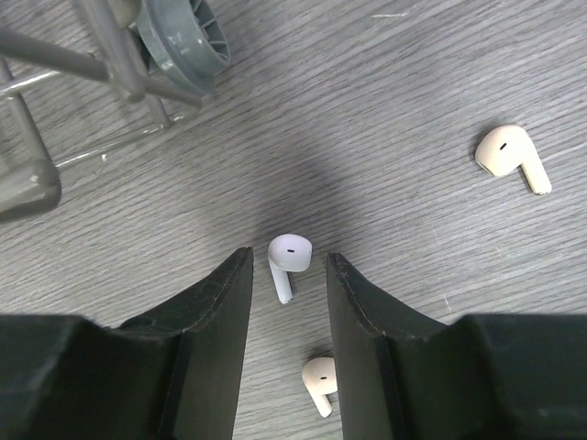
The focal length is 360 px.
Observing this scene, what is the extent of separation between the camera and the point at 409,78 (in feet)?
0.435

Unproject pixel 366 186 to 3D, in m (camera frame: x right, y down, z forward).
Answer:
(0.029, -0.013, 0.144)

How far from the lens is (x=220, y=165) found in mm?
150

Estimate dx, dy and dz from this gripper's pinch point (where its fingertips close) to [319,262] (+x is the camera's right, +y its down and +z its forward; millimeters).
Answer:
(13, 0, 4)

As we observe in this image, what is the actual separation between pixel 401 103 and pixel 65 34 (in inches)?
5.47

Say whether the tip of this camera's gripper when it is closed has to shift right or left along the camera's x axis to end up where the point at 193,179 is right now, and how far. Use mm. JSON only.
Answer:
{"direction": "left", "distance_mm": 40}

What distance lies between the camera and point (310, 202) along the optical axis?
0.486ft

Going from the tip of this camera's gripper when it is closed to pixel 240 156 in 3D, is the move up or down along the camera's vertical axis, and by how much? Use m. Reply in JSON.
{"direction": "up", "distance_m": 0.044}

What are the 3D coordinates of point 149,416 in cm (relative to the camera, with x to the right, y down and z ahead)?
(-2.3, 3.1, 5.6)

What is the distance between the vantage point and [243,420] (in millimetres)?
177

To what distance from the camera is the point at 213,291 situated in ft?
0.324

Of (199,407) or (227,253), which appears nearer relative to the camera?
(199,407)

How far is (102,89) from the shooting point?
0.150 m

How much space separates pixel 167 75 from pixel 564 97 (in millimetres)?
136

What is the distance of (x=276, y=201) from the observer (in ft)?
0.492

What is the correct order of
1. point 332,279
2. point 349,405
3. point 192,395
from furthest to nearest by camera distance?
point 332,279 > point 349,405 > point 192,395

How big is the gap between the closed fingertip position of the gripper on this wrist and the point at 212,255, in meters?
0.035

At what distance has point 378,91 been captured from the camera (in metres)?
0.135

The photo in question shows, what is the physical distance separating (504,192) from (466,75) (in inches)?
1.82

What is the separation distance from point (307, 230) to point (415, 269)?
0.155 ft

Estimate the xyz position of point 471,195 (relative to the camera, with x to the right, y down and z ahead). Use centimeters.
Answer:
(6.9, -0.9, 13.9)

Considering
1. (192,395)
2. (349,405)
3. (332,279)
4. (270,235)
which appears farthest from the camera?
(270,235)

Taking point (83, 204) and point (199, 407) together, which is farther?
point (83, 204)

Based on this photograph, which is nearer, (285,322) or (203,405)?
(203,405)

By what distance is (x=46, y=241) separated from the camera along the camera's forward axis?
171 millimetres

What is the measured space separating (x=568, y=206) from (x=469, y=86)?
0.195 feet

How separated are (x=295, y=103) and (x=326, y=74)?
0.052 ft
